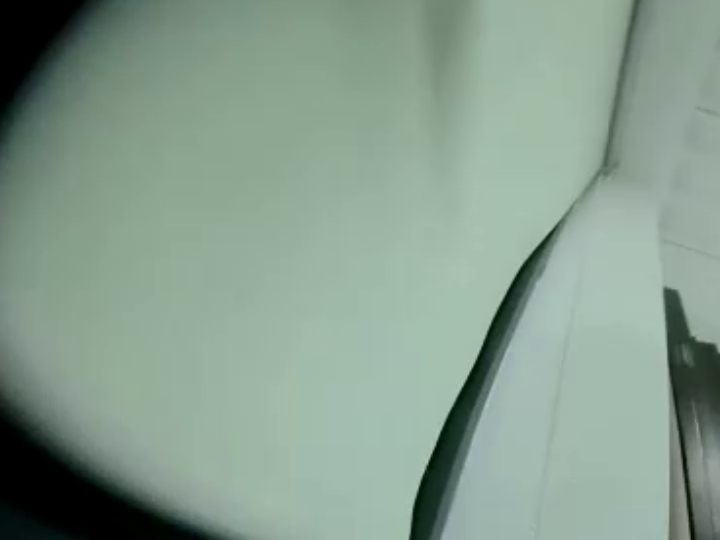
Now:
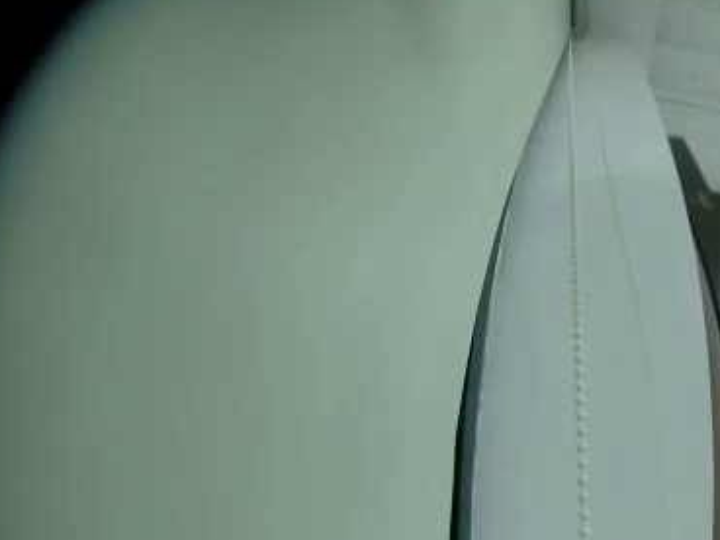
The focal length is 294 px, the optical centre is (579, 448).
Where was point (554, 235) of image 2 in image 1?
[540, 385]
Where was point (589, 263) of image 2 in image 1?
[567, 418]
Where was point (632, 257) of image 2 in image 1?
[608, 416]
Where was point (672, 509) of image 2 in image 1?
out of view
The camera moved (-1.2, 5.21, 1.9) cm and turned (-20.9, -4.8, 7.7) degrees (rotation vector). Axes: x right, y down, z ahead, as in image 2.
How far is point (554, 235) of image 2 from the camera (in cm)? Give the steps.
Same point in image 1: (540, 385)
Lens distortion: too large to triangulate
Depth by eye ~ 32.4 cm
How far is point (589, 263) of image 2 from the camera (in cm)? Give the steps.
Same point in image 1: (567, 418)
Lens distortion: too large to triangulate
Depth by eye ~ 32.0 cm
